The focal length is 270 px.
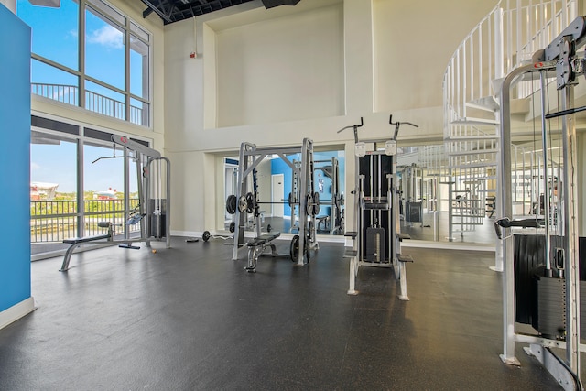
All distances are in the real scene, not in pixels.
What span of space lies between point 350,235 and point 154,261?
3358mm

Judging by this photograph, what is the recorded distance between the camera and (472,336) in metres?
2.08

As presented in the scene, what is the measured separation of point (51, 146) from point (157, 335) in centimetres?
482

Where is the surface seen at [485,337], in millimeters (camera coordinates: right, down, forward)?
(1498, 1103, 2070)

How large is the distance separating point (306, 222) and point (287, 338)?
255cm

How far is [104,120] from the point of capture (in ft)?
18.6

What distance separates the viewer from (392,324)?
228 cm

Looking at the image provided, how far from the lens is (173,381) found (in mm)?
1590

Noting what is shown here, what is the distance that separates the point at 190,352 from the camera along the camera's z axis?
6.21 ft

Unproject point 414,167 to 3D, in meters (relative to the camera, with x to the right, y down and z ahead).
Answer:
(3.83, -0.90, 8.41)

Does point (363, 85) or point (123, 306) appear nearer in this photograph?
point (123, 306)

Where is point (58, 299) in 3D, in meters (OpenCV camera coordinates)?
(-2.54, 1.13, 2.88)

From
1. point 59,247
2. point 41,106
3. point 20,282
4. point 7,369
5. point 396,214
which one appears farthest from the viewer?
point 59,247

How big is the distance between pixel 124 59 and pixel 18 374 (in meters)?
6.80

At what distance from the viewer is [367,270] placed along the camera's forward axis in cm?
392

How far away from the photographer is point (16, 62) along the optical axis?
2.44 meters

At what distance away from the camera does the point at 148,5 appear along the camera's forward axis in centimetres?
630

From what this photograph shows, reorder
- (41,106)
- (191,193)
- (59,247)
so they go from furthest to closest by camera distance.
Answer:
1. (191,193)
2. (59,247)
3. (41,106)

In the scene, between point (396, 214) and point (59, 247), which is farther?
point (59, 247)

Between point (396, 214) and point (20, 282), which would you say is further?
point (396, 214)

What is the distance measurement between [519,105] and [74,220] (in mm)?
8160

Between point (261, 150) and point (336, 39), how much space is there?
3637mm

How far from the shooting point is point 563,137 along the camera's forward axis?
4.94 feet
